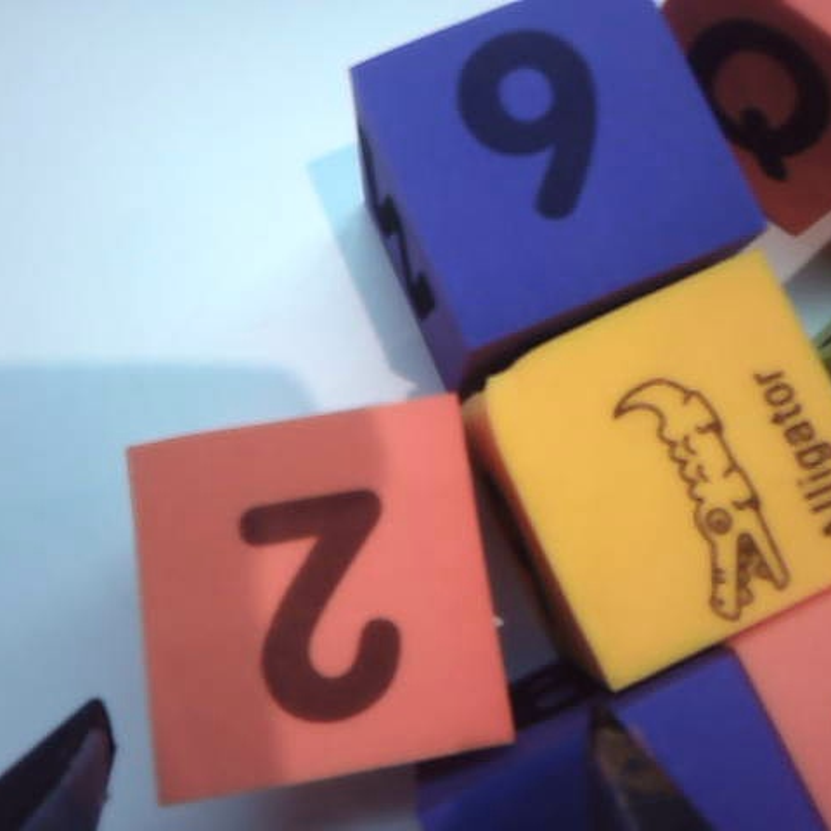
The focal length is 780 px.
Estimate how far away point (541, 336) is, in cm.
12.9
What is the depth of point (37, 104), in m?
0.178
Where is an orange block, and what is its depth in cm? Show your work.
Position in the image: (321, 627)
Edge pixels: (282, 423), (337, 773)
Apparent size = √((337 - 282)² + (773 - 423)²) = 354 px
Actual size ≈ 5.0 cm
Depth = focal length · actual size / apparent size = 780 · 5.0 / 354 = 11.0 cm
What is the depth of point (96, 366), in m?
0.169
